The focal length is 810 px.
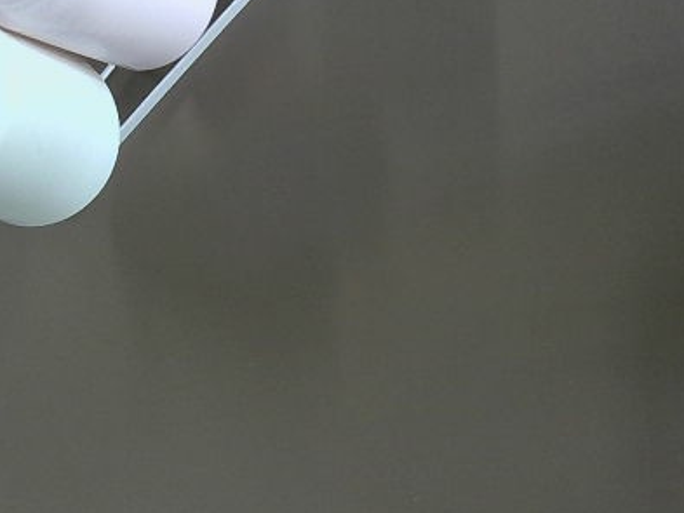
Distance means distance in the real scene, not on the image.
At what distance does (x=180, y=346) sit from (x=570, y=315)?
0.195m

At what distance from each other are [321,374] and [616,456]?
5.81 inches

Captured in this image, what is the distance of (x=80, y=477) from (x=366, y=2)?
0.285 metres

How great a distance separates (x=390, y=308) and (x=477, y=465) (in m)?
0.087

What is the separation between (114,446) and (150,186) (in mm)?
135

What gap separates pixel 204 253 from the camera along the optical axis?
0.413 meters

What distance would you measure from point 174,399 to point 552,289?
0.197 m

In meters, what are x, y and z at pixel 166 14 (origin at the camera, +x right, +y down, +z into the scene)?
(-0.067, -0.093, 0.302)

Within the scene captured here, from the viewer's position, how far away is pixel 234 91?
412 millimetres

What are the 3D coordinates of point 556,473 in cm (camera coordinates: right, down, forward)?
(10.3, 10.5, 40.8)

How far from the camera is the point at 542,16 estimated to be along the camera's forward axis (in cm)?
40.7

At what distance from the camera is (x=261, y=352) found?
1.352 ft

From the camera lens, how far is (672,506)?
1.336 ft

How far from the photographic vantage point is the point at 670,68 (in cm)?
40.6

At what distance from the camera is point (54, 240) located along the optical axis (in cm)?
41.5

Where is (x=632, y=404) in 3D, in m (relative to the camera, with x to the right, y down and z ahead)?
(0.140, 0.071, 0.407)

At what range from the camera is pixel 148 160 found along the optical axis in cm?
41.3

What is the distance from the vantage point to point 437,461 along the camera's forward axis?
1.345ft
